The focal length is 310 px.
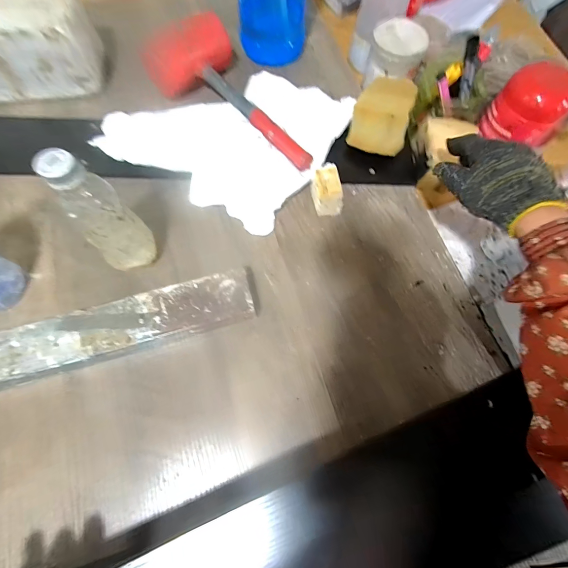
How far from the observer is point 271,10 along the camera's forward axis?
0.49 meters

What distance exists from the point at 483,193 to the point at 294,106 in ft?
0.96

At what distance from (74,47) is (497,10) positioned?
0.79 meters

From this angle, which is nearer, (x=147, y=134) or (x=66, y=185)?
(x=66, y=185)

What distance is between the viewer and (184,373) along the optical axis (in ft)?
1.19

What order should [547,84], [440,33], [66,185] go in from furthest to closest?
[440,33] → [547,84] → [66,185]

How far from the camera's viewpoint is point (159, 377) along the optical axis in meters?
0.36

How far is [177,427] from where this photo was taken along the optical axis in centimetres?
34.3

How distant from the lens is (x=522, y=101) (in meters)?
0.40

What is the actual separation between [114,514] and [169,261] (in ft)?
0.92

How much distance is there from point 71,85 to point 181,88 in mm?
164

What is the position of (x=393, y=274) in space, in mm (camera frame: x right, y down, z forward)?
(149, -12, 419)

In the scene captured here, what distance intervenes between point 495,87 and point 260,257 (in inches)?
16.75

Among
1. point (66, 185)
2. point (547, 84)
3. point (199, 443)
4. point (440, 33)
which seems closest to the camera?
point (66, 185)

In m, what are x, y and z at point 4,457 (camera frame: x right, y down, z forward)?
(-0.291, 0.181, 0.323)

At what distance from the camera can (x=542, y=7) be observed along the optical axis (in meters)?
1.03

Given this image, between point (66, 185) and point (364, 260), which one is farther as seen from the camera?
point (364, 260)

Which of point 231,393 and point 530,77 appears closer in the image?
point 231,393

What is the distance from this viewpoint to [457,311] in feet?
1.32

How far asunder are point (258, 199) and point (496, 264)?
0.35 m

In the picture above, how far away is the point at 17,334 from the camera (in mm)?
334

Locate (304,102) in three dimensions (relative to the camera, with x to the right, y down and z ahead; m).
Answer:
(0.030, -0.268, 0.458)

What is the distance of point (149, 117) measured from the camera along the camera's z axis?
45.1 centimetres
